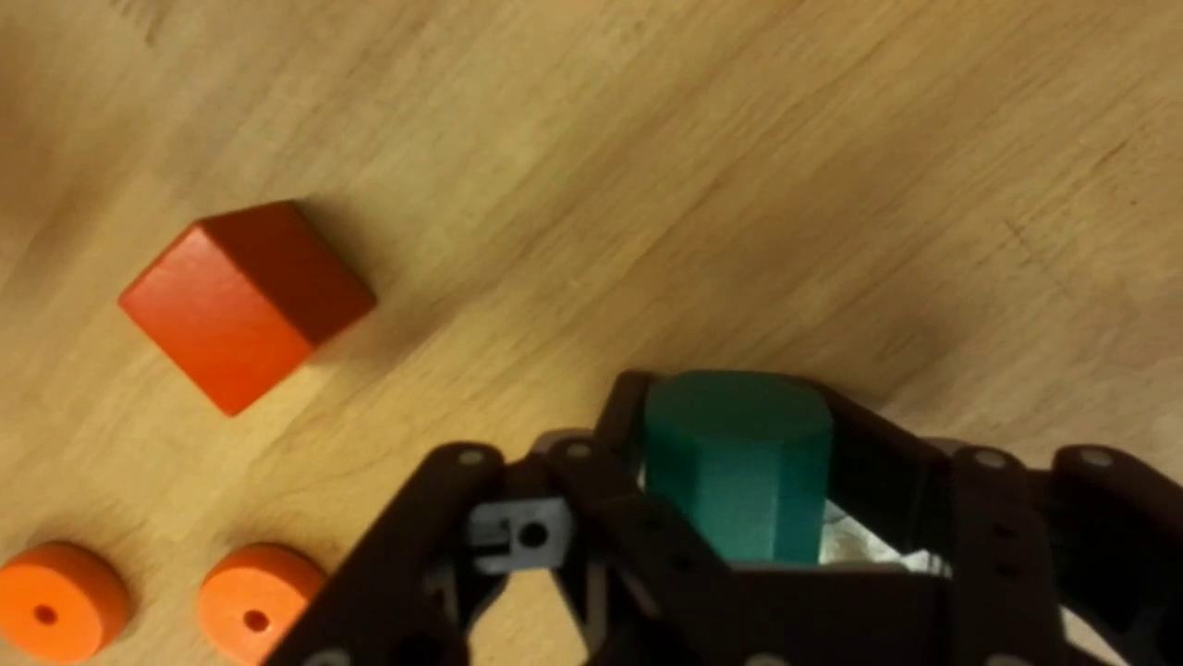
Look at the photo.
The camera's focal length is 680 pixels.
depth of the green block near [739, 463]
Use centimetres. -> About 12.9 centimeters.
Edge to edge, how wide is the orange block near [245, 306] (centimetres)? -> About 4.1 centimeters.
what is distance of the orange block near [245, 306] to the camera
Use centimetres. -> About 13.2 centimeters.
